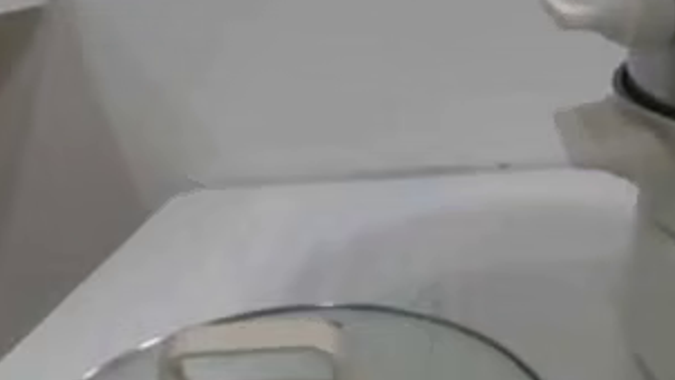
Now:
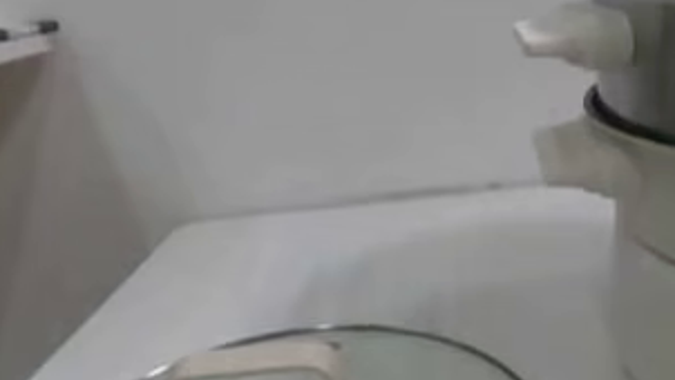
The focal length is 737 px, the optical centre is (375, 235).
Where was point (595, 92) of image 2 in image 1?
[625, 72]
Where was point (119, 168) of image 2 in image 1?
[116, 131]
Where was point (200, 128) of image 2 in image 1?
[201, 92]
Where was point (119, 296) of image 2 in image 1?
[112, 262]
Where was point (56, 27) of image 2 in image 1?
out of view
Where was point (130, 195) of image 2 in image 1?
[127, 159]
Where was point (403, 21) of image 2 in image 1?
out of view
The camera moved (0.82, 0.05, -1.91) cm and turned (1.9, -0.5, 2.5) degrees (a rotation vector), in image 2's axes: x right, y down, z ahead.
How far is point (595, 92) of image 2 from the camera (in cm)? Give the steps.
Same point in image 1: (625, 72)
Lens distortion: small
With the camera's turn undone = (625, 72) rotated by (-1.9, 0.5, -2.5) degrees = (624, 86)
Disparity in x = 624 - 595 = 29 px
Pixels from centre = 624 - 375 = 249 px
Depth = (focal length * move right - pixels from centre * move ahead) / disparity = (737 * 0.82 - 249 * (-1.91)) / 29 = (604.34 - (-475.59)) / 29 = 1079.93 / 29 = 37.2 cm
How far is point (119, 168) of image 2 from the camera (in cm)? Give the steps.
Same point in image 1: (116, 131)
Lens distortion: small
With the camera's turn undone = (116, 131) rotated by (-1.9, 0.5, -2.5) degrees = (120, 167)
Disparity in x = 120 - 119 = 1 px, too small to triangulate
Depth: about 75.3 cm
